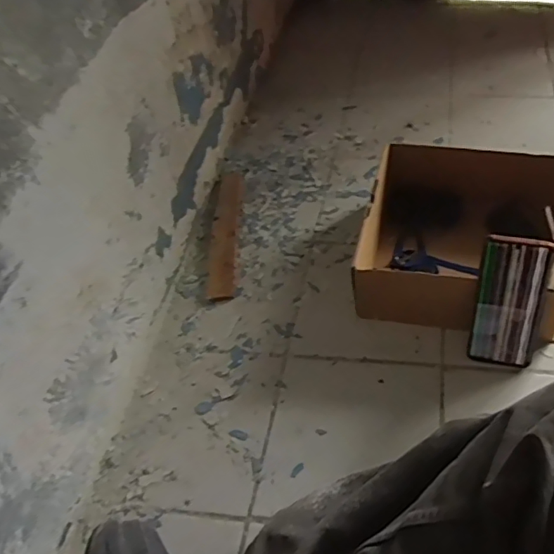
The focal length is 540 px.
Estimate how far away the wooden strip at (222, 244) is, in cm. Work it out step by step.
Opposite edges: (230, 172), (219, 300)
Actual span: about 20.1 cm
Apparent span = sqrt((230 - 219)^2 + (300 - 172)^2) = 128 px
Distance from the camera = focal length * actual span / apparent span = 540 * 20.1 / 128 = 84.8 cm
